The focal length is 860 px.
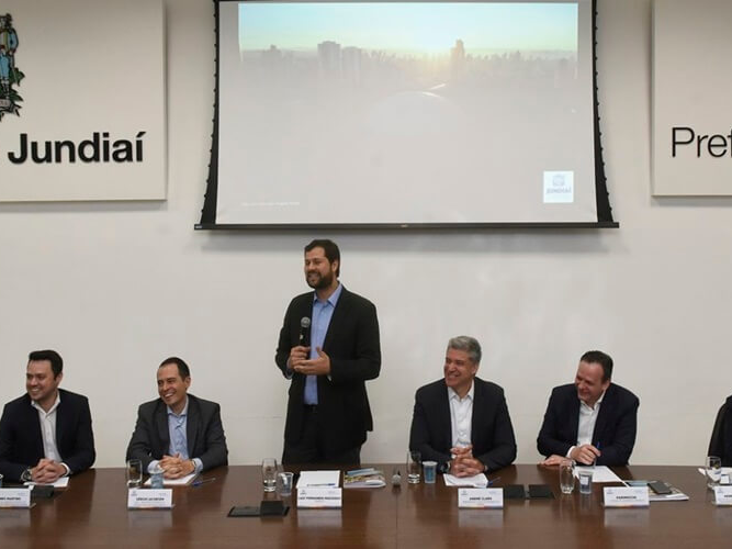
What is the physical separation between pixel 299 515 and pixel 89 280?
274 centimetres

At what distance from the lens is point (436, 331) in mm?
5167

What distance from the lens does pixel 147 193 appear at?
515 centimetres

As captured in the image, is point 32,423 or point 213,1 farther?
point 213,1

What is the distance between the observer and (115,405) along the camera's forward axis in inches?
207

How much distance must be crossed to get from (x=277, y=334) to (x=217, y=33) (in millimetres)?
1815

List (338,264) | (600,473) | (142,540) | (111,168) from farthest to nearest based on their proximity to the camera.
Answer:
1. (111,168)
2. (338,264)
3. (600,473)
4. (142,540)

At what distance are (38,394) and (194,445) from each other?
0.77 m

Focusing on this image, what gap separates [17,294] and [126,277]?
2.21 ft

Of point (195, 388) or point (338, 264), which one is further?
point (195, 388)

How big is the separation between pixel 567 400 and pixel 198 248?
93.5 inches

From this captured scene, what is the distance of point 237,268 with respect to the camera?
5.19 meters

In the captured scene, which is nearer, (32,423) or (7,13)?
(32,423)

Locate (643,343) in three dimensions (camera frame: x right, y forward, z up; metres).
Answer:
(1.67, 5.13, -0.41)

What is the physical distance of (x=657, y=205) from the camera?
5.11 m

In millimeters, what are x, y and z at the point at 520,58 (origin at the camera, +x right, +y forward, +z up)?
(916, 5072, 1276)

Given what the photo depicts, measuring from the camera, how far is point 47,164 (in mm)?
5151

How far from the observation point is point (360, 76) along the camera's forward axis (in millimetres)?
5085

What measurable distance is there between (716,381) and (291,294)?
2606mm

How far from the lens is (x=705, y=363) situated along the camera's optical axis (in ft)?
16.8

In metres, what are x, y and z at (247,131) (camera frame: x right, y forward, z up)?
(-0.70, 5.09, 0.84)

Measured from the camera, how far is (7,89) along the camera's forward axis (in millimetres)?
5138

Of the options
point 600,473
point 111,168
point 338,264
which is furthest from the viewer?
point 111,168
